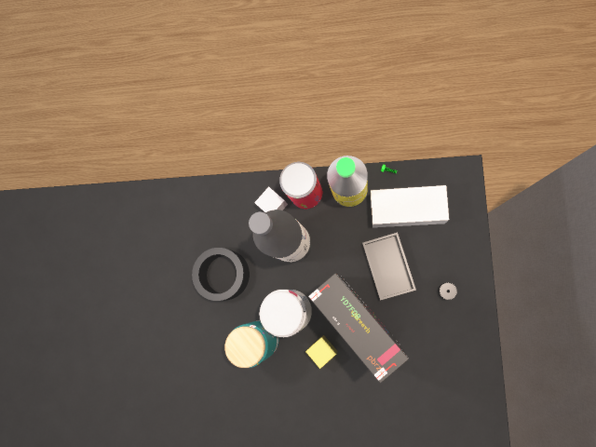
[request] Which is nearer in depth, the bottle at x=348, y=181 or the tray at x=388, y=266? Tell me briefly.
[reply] I'd say the bottle.
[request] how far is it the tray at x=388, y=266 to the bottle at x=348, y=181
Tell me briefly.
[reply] 218 mm
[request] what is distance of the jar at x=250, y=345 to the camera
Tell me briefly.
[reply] About 786 mm from the camera.
